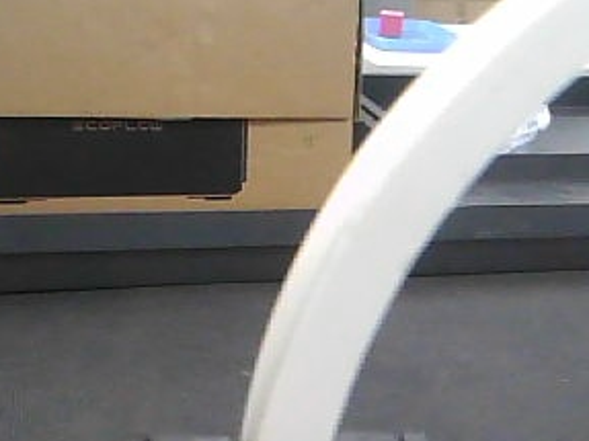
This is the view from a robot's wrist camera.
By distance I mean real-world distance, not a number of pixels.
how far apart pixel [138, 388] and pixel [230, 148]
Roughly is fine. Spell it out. Ten inches.
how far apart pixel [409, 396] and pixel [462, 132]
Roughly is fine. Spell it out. Twenty-nine inches.
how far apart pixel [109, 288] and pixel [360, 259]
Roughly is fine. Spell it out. Thirty-four inches.
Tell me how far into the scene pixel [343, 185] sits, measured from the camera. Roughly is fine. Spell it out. Four inches.
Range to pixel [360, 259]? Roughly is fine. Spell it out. Four inches.
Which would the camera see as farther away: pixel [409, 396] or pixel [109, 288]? Pixel [109, 288].
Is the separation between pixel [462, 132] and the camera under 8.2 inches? Yep.
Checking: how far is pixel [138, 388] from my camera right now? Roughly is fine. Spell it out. Thirty-one inches.
